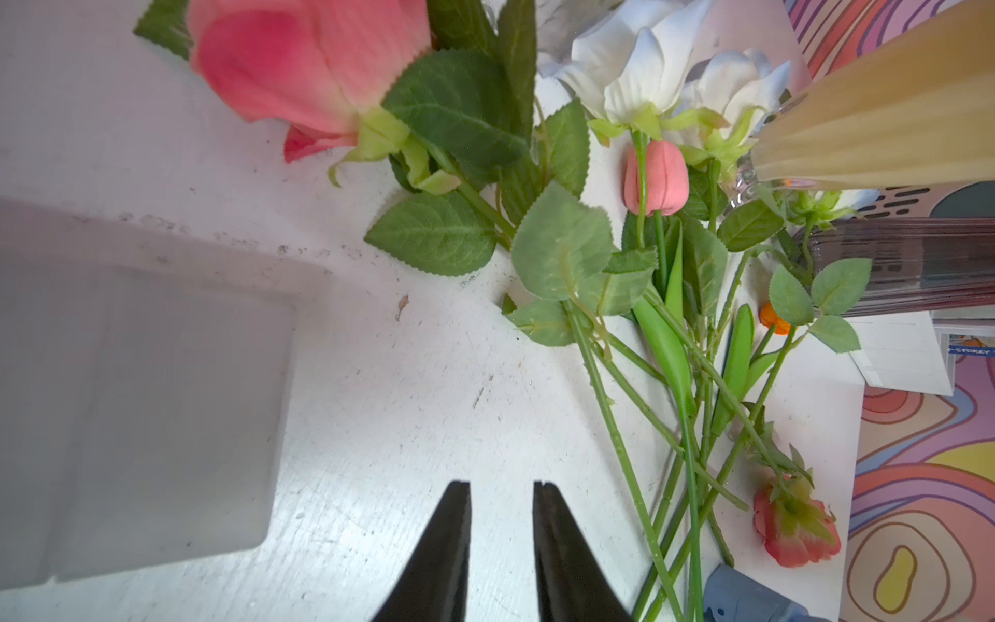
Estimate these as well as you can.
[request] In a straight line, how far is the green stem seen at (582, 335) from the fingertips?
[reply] Around 8.7 cm, I'd say.
